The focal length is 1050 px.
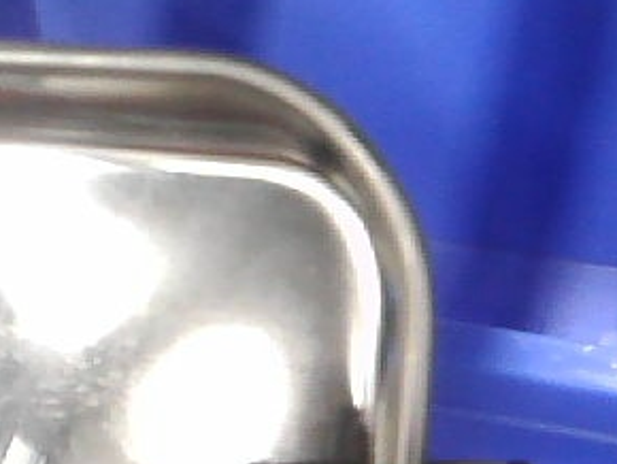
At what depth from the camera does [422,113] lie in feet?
1.83

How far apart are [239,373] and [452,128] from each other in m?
0.42

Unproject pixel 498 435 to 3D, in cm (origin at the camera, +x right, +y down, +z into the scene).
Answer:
(4.4, 4.7, 24.1)

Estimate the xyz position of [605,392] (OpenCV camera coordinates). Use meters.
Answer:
(0.064, 0.035, 0.221)

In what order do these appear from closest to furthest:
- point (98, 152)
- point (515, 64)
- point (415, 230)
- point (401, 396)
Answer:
1. point (401, 396)
2. point (415, 230)
3. point (98, 152)
4. point (515, 64)

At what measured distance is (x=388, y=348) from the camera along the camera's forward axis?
0.13 metres

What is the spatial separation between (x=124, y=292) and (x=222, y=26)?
43.6 cm

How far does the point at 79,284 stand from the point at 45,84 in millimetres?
31

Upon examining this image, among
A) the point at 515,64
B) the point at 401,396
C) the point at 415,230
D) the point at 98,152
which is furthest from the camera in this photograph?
the point at 515,64

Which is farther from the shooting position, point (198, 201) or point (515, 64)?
point (515, 64)

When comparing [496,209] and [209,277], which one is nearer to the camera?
[209,277]

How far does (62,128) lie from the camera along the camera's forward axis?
165 mm

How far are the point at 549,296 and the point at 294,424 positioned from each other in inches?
16.71

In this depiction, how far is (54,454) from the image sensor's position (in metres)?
0.16

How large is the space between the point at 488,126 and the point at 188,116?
40.9cm

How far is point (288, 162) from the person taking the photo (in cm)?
15.5

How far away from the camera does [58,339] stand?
6.38 inches

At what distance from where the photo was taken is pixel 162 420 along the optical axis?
0.512 feet

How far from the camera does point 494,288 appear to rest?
561mm

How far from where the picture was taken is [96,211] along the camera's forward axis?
0.16m

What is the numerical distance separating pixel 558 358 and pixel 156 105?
0.12 meters

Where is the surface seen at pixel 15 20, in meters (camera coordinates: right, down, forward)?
(-0.169, -0.123, 0.627)
